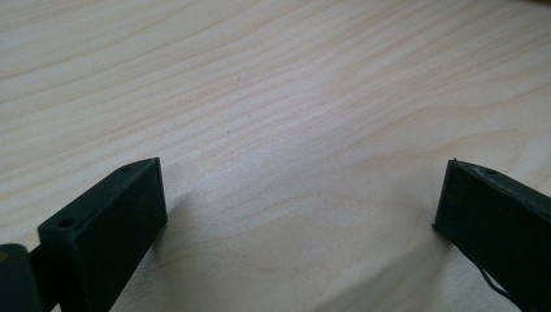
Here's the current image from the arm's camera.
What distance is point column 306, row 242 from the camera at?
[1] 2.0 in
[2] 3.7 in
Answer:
[2]
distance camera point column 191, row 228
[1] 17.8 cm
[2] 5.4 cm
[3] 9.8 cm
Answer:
[3]
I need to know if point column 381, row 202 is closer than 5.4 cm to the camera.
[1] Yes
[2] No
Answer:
[2]
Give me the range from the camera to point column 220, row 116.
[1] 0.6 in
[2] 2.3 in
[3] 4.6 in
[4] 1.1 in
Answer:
[3]
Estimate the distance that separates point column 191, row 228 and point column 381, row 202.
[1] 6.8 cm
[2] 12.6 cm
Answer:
[1]
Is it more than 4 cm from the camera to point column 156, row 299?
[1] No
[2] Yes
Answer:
[2]
